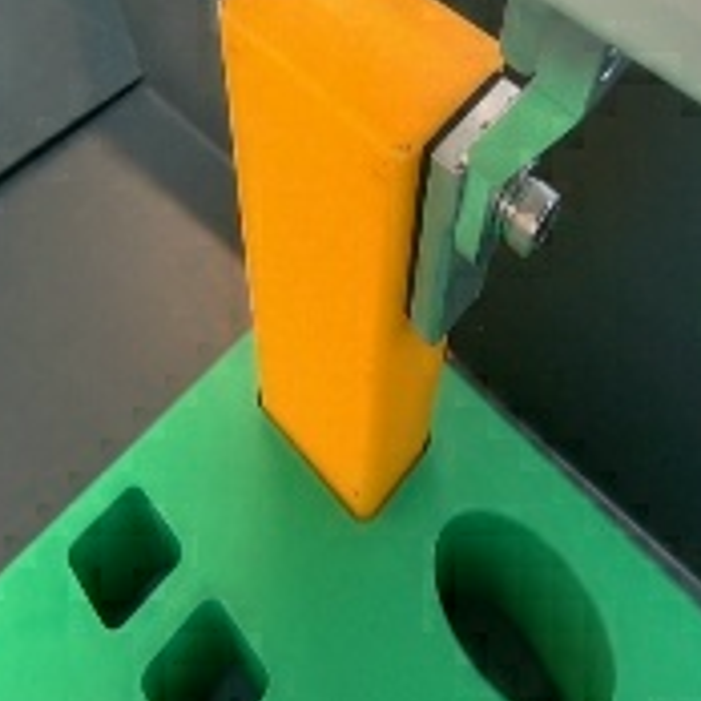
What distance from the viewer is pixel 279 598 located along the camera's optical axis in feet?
0.569

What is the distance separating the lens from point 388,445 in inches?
6.71

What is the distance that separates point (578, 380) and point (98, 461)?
19.6 centimetres

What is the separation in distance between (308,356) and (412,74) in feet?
0.214

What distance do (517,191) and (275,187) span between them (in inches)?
2.09

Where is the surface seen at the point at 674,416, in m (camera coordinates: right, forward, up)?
(0.116, 0.232, -0.018)

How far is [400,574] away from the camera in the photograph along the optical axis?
17.9cm

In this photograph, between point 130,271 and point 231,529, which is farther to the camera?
point 130,271

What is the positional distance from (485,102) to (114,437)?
20.3 centimetres

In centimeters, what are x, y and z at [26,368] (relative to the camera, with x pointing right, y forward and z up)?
(-14.7, 27.6, -0.6)

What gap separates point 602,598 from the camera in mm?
180

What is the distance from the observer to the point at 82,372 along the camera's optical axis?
0.276m

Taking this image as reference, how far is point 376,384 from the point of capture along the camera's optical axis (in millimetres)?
148

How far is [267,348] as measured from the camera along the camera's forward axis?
177 millimetres

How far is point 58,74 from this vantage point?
0.348 metres

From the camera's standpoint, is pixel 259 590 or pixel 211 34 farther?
pixel 211 34

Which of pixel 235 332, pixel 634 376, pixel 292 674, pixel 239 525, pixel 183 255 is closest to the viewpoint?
pixel 292 674

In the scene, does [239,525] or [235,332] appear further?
[235,332]

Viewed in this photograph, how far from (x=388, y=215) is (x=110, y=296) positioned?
22.1cm

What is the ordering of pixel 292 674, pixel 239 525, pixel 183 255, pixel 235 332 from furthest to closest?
pixel 183 255
pixel 235 332
pixel 239 525
pixel 292 674

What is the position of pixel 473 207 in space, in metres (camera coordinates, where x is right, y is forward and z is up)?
(0.021, 0.108, 0.018)

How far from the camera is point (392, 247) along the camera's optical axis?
11.9cm

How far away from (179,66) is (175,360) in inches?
5.63
